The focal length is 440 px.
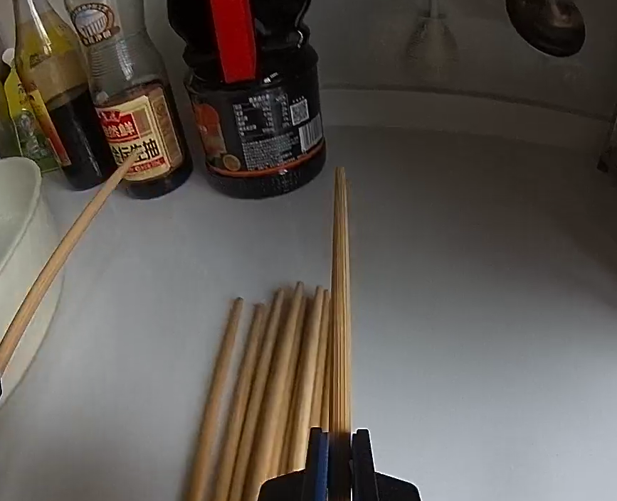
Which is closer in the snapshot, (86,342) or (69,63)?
(86,342)

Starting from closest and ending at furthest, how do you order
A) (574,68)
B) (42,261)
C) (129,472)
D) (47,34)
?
(129,472)
(42,261)
(47,34)
(574,68)

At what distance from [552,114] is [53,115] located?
1.527 ft

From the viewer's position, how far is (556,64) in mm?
337

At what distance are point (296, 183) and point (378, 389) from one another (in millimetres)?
186

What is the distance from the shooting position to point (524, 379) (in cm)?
21.0

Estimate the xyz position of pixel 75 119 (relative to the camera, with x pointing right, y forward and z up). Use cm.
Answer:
(-21.8, 36.1, 13.5)

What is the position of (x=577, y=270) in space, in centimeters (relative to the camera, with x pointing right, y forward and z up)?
(18.6, 26.4, -0.6)

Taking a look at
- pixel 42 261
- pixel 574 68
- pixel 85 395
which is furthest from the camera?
pixel 574 68

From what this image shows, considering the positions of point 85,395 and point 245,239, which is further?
point 245,239

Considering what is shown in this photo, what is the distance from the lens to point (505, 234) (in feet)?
0.97

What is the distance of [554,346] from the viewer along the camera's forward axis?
0.731 ft

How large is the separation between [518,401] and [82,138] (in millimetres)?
420

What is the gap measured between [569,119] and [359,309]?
0.30 meters

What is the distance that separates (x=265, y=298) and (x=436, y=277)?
0.11 m

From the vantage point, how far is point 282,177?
337 millimetres

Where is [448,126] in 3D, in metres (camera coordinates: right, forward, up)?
(0.133, 0.404, 0.126)

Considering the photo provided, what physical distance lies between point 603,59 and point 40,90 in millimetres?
506

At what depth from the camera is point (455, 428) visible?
19.6 cm

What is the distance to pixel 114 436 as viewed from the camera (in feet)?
0.69

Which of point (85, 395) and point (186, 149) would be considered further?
point (186, 149)

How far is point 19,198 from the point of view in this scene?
349 mm

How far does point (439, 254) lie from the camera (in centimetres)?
28.4
